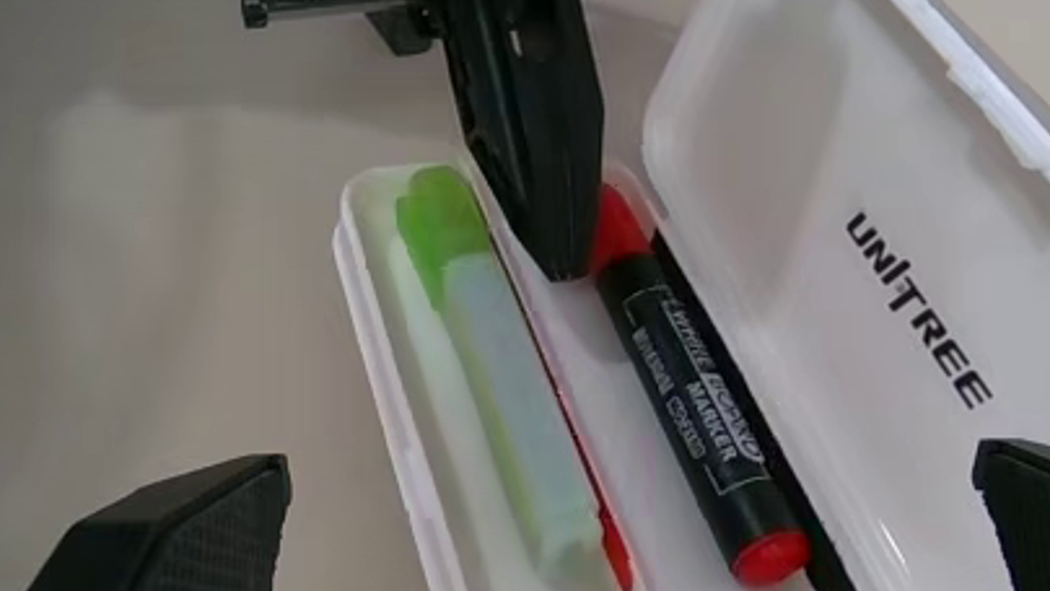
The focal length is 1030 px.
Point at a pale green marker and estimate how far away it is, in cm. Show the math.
Position in the image: (436, 213)
Edges: (471, 388), (541, 360)
Size in pixels = sqrt((541 - 471)^2 + (388 - 360)^2) = 75 px
Actual size ≈ 1.9 cm
Distance = focal length * actual size / size in pixels = 1030 * 1.9 / 75 = 26.1 cm
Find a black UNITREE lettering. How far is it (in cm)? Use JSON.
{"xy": [893, 270], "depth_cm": 21.5}
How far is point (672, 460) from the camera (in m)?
0.26
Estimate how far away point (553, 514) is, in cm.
23.6
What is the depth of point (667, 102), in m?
0.28
